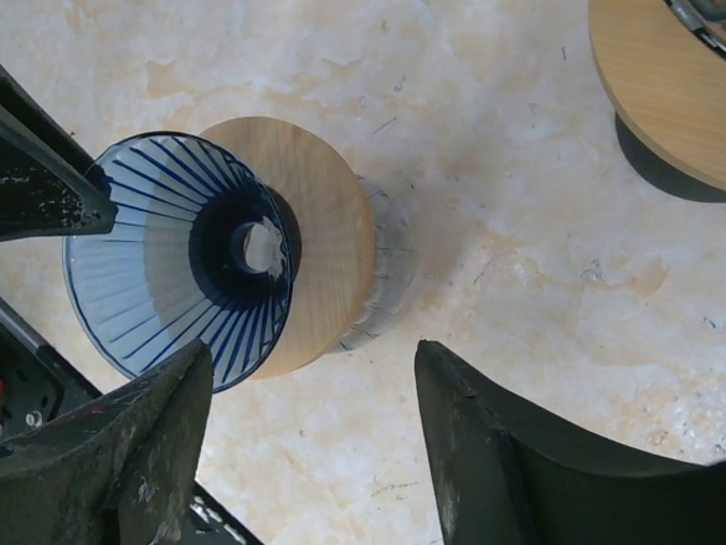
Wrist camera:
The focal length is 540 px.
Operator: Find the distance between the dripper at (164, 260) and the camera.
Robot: 229 mm, roughly.
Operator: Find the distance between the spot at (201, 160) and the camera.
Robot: 199 mm, roughly.
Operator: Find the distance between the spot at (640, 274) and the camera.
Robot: 281 mm, roughly.
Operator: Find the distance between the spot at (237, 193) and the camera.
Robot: 231 mm, roughly.
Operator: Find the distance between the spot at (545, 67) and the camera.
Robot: 297 mm, roughly.
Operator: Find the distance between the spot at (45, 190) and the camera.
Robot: 172 mm, roughly.
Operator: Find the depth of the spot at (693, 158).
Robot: It's 148 mm away.
